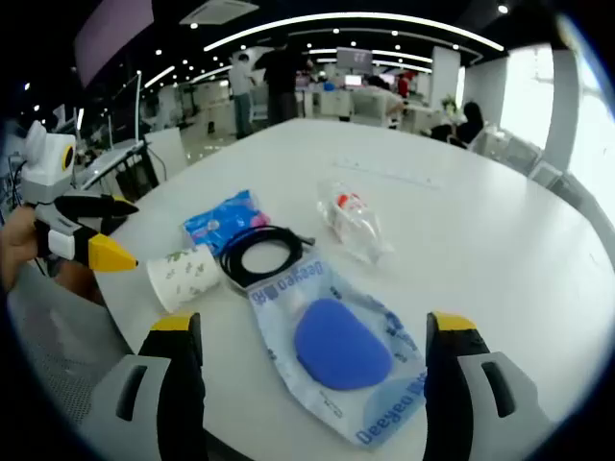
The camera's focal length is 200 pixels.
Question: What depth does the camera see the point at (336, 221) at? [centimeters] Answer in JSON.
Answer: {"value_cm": 28}

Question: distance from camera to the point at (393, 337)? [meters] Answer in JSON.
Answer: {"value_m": 0.17}

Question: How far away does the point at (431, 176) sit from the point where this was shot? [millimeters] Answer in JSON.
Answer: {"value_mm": 475}

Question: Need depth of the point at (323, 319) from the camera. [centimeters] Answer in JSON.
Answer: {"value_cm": 19}

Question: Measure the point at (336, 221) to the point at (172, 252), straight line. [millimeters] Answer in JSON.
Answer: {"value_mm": 268}

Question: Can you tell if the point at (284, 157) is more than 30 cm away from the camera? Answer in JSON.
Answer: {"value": true}

